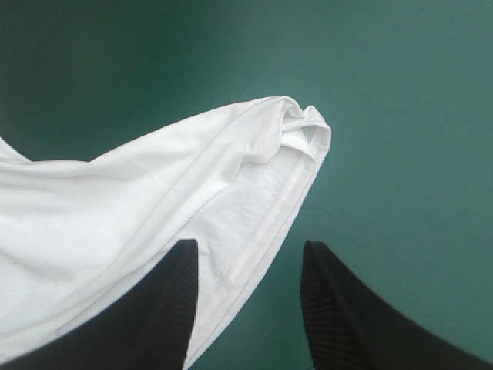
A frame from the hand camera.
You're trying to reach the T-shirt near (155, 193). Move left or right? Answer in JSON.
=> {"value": "left"}
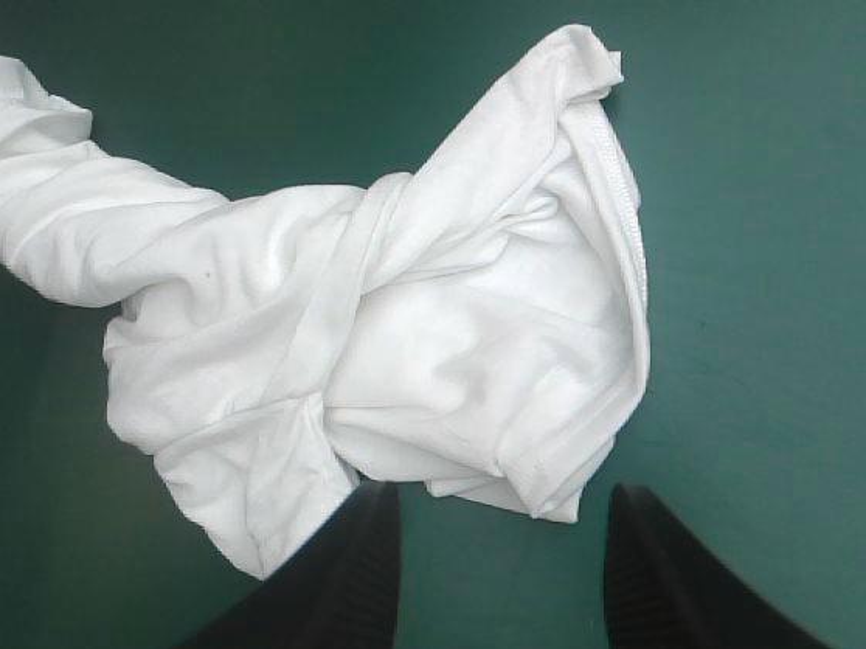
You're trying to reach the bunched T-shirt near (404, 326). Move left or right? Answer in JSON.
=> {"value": "left"}
